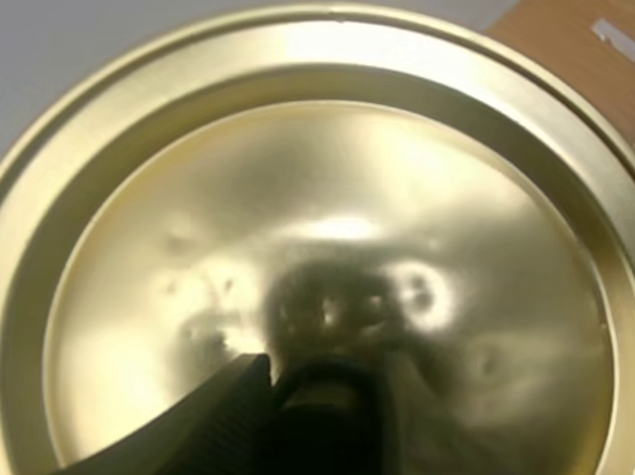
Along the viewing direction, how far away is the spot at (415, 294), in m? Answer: ~0.144 meters.
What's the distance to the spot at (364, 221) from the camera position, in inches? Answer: ~5.7 inches.
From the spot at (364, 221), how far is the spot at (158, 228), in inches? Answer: ~2.0 inches.
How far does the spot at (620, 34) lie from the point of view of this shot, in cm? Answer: ~38.6 centimeters.
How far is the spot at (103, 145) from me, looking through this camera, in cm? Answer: ~14.7 centimeters.
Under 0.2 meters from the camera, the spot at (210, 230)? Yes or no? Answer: Yes.
